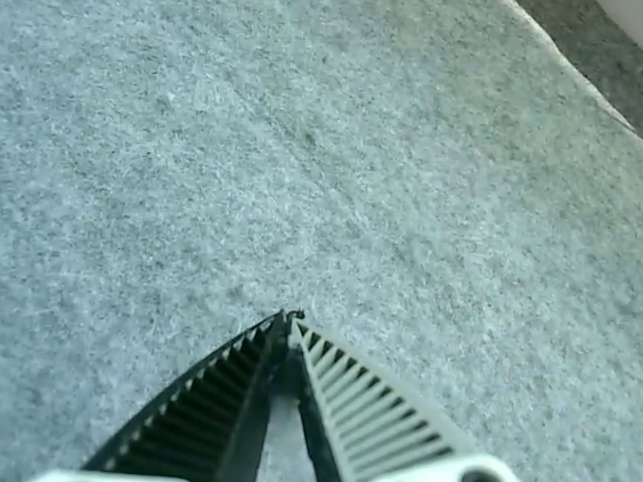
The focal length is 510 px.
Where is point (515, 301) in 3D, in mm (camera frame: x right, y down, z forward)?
(86, 27, 228)

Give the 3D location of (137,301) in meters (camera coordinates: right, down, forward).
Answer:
(-0.060, 0.020, 0.166)

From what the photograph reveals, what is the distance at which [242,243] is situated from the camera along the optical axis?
0.623 ft

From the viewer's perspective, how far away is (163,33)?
21.8 cm

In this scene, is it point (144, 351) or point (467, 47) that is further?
point (467, 47)

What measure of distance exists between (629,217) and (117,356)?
27.1 centimetres

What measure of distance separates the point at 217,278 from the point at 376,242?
7.0 centimetres

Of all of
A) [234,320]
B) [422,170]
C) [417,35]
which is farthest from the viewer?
[417,35]

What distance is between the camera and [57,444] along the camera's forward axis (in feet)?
0.465

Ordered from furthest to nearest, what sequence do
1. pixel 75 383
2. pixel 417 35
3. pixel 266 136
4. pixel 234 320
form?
1. pixel 417 35
2. pixel 266 136
3. pixel 234 320
4. pixel 75 383

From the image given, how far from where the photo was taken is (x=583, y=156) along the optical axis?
294 millimetres

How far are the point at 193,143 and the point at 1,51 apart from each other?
0.242 feet

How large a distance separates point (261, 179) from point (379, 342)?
0.258 feet

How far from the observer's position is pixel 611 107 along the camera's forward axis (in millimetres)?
328

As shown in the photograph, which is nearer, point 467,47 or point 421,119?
point 421,119

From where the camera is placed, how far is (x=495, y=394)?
0.203 meters

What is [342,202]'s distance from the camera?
0.215m

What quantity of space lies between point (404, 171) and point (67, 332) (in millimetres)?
153

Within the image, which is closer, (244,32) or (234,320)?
(234,320)

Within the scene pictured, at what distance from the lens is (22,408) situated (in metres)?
0.142

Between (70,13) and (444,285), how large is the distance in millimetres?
187

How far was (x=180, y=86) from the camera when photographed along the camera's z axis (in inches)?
8.27

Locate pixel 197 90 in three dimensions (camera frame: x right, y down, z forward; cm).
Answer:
(-5.1, -6.2, 21.2)
